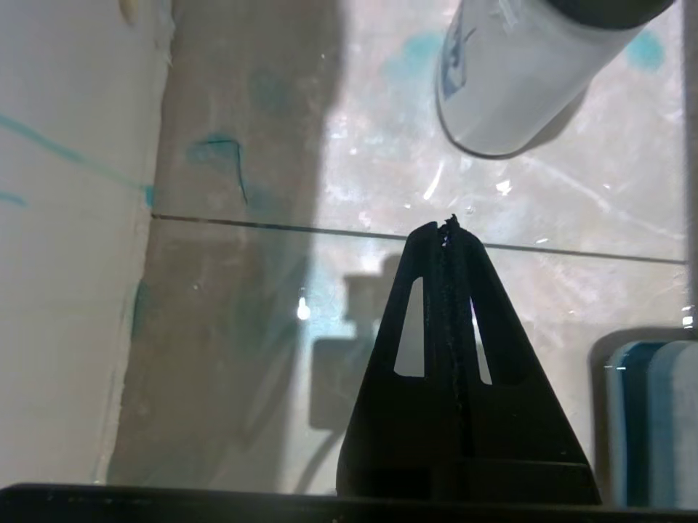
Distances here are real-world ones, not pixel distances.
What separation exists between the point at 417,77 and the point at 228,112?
0.110 meters

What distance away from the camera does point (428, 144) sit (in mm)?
269

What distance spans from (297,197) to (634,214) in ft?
0.661

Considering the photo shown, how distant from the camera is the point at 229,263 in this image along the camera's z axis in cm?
25.5

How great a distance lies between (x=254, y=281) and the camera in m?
0.254

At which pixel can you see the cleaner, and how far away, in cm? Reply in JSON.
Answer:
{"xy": [510, 79], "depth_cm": 18.6}

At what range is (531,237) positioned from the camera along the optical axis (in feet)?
0.861

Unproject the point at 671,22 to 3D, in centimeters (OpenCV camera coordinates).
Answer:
(20.9, -15.6, 28.2)

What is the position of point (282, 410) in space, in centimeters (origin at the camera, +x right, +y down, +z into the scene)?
(-3.3, 7.6, 24.3)

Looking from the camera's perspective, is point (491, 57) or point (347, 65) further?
point (347, 65)

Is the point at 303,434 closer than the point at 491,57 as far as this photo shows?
No

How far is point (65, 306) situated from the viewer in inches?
7.89

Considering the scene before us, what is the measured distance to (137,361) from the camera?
0.247 m

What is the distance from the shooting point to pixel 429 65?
0.275m

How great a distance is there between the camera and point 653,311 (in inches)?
10.22

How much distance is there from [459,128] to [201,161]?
0.465ft

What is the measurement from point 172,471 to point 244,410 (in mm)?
44
